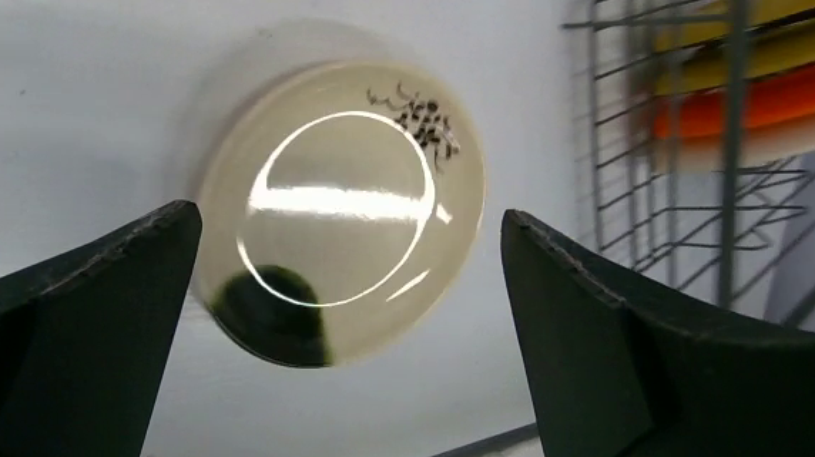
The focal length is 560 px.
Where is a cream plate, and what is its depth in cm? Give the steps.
Location: (342, 194)
Edges: (341, 63), (341, 362)
Size in pixels = 362 - 63 = 299 px
Physical size ≈ 14.8 cm
Distance = focal length · physical size / size in pixels = 560 · 14.8 / 299 = 27.7 cm
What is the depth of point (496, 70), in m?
0.324
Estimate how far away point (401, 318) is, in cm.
30.0
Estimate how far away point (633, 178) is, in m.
0.426
